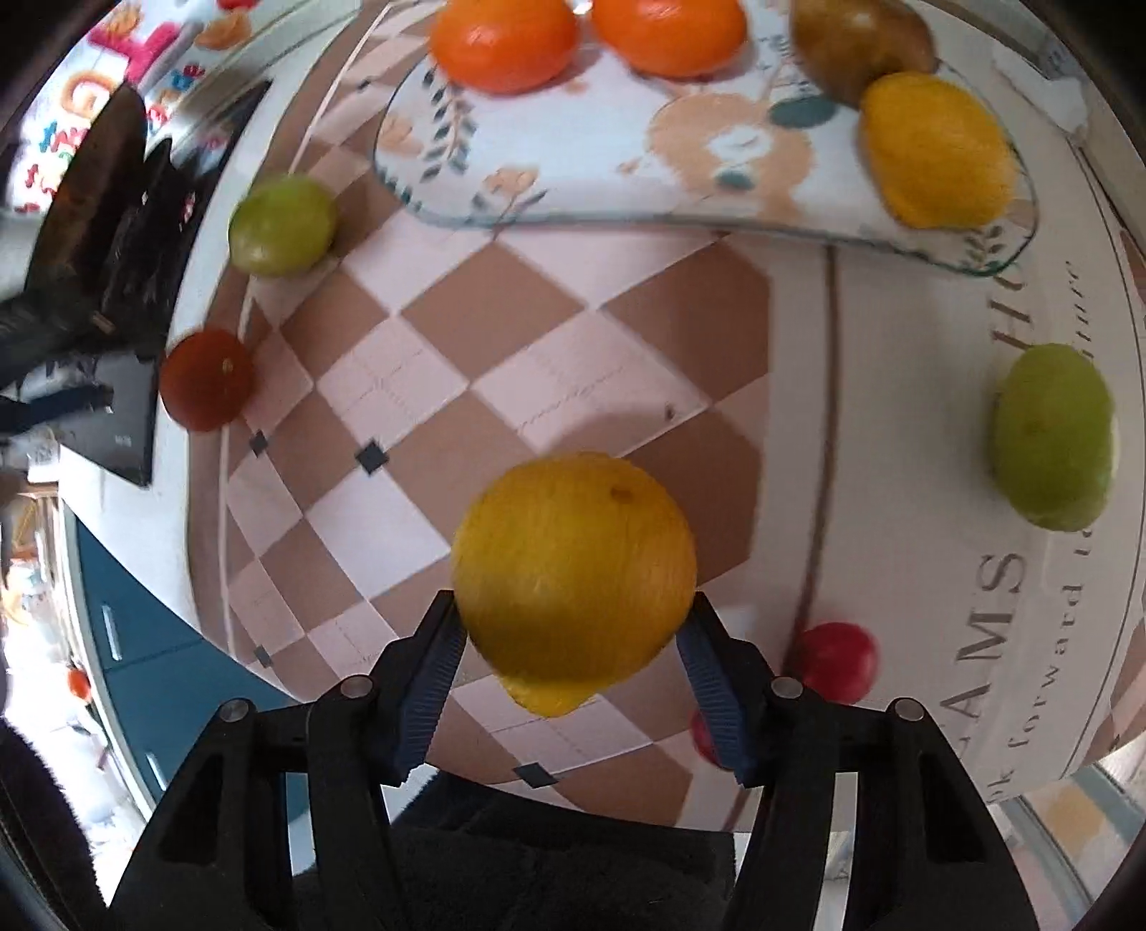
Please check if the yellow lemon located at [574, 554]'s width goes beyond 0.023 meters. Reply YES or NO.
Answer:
YES.
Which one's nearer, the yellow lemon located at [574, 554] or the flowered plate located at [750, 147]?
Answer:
The yellow lemon.
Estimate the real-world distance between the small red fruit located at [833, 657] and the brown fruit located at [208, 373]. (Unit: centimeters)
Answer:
26.8 centimeters.
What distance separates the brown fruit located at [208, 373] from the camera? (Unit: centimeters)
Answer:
14.9 centimeters.
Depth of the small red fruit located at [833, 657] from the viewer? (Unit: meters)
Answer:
0.105 meters.
